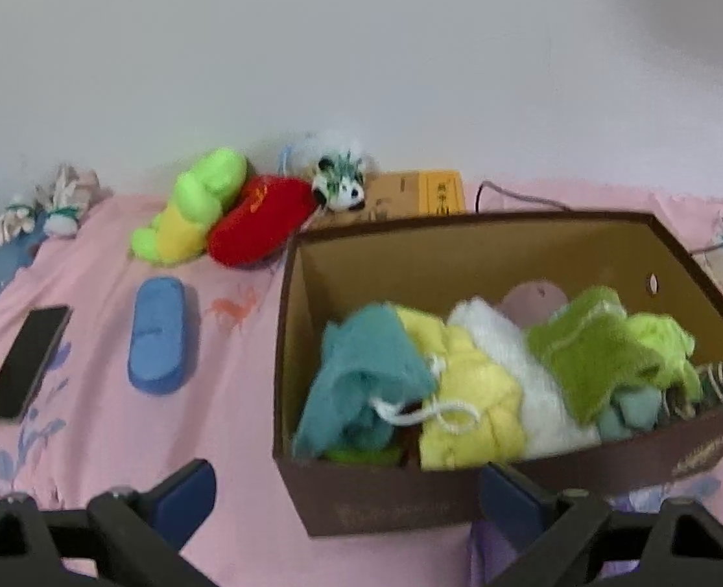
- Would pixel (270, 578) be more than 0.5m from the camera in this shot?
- No
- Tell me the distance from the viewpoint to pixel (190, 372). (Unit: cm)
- 43.8cm
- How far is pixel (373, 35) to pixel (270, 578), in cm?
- 57.6cm
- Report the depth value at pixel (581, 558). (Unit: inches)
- 2.8in
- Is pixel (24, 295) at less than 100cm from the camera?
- Yes
